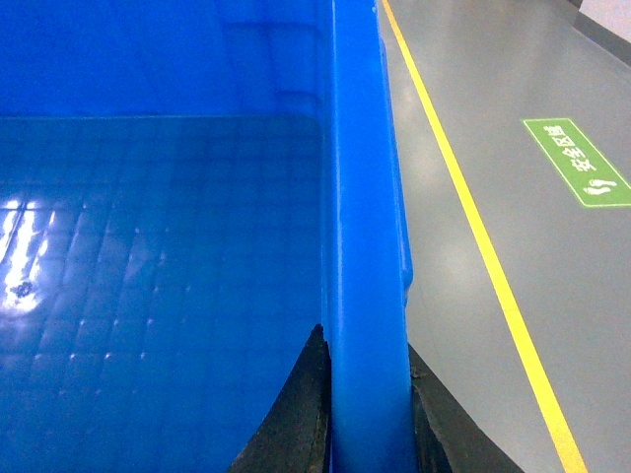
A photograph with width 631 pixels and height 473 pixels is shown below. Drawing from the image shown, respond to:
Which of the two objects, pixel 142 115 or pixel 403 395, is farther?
pixel 142 115

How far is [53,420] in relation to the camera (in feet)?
0.730

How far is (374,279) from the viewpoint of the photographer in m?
0.087

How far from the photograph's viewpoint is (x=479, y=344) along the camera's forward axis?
1.225 m

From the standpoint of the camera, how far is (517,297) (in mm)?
1349

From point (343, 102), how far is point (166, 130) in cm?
23.2

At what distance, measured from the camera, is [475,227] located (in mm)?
1536

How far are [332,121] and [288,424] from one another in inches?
2.92

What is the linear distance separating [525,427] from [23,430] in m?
1.214

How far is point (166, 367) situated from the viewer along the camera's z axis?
232 mm

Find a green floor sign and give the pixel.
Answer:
(577, 163)

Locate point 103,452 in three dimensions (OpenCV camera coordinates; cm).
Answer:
(-12.1, 11.4, 21.5)

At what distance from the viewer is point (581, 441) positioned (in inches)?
42.52

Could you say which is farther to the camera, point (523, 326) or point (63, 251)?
point (523, 326)

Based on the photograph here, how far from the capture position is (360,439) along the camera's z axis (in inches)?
2.88

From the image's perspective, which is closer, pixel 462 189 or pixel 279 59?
pixel 279 59

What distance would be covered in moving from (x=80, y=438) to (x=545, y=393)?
4.147 feet

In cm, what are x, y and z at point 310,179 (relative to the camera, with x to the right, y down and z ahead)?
(-1.0, -4.8, 29.0)
